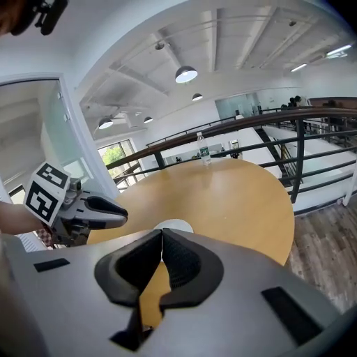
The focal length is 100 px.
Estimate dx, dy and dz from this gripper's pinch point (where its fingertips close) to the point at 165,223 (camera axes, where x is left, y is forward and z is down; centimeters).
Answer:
(2.5, 25.6, 11.2)

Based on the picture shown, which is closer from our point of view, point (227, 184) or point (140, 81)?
point (227, 184)

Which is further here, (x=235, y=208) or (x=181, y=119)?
(x=181, y=119)

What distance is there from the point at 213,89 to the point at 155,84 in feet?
10.36

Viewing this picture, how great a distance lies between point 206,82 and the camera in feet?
14.48

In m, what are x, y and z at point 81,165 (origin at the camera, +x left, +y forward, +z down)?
(1.212, 0.994, -0.158)

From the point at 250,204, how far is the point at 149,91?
5842 mm

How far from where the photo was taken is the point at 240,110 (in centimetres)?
510.1

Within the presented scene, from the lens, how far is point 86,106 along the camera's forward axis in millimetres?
2421

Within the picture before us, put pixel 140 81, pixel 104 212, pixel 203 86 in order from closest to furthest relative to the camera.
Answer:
pixel 104 212
pixel 140 81
pixel 203 86

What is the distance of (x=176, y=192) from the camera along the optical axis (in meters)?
0.55

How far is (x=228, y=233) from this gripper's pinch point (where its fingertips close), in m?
0.25

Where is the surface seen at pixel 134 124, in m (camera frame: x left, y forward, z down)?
(1.852, 3.940, -2.360)

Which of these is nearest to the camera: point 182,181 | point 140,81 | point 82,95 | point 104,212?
point 104,212

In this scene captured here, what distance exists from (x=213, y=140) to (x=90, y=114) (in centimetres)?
596.7

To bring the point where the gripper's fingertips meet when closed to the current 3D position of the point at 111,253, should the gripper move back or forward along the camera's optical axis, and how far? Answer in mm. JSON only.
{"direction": "back", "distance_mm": 54}

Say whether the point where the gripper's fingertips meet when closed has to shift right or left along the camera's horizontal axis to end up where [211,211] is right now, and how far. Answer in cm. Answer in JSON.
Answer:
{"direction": "right", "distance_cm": 13.9}

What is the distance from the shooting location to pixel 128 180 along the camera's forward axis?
5072 millimetres

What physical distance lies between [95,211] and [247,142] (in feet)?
15.85

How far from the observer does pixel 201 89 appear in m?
4.67

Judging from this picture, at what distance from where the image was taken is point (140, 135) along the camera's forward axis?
246.49 inches

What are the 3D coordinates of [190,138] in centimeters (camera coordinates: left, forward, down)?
(-10.0, 84.6, -33.2)

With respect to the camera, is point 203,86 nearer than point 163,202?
No

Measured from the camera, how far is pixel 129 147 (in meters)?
6.04

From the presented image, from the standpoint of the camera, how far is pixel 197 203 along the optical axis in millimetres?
425

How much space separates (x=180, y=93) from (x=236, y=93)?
3.13m

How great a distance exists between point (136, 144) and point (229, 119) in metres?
5.80
